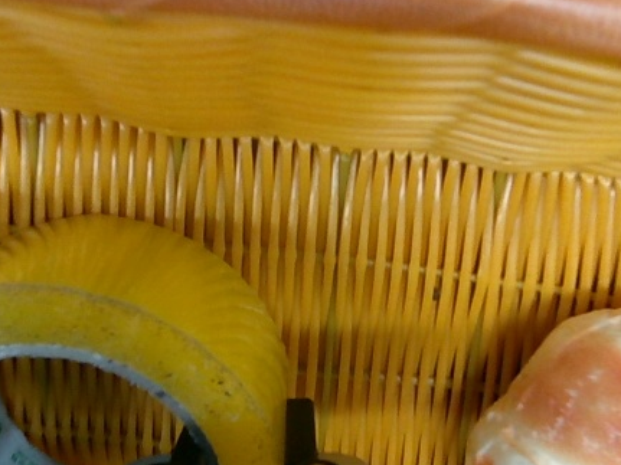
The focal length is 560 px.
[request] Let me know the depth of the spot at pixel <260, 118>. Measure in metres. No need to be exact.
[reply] 0.13 m
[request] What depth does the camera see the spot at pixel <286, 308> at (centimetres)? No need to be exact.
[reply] 17 cm
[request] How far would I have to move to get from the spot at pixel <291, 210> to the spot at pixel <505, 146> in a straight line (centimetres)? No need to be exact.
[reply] 6 cm
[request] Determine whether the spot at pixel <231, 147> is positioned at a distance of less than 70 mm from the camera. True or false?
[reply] False
